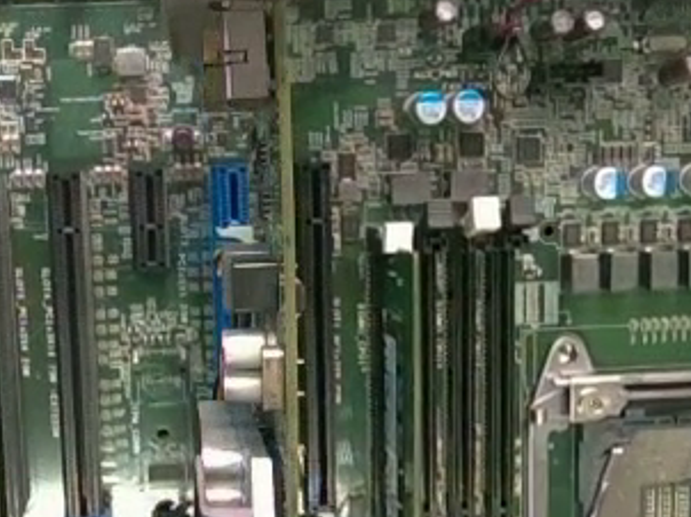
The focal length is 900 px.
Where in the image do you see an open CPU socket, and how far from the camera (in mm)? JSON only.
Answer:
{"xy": [666, 495], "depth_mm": 259}

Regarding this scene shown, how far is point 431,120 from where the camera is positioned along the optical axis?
22.8 centimetres

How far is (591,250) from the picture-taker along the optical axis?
249 millimetres

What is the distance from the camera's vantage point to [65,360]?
224mm

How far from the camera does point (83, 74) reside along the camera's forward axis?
22.0cm

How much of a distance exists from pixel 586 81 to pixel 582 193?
0.098ft

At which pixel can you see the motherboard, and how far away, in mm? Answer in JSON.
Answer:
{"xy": [126, 94], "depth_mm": 222}

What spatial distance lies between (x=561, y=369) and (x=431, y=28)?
0.10 m

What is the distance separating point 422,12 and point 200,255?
8.3cm

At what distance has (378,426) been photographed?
241mm

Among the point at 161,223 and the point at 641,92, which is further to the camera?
the point at 641,92

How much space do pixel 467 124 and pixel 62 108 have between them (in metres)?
0.10

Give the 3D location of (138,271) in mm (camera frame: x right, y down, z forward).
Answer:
(-53, 3, 225)

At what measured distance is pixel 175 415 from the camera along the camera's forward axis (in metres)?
0.23

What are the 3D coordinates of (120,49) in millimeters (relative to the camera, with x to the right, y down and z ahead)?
(-56, -53, 221)

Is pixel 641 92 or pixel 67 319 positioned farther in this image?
pixel 641 92

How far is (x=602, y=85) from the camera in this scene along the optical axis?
0.806ft

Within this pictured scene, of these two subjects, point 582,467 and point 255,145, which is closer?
point 255,145

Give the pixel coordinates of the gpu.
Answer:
[243, 460]

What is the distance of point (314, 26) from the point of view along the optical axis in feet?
0.76
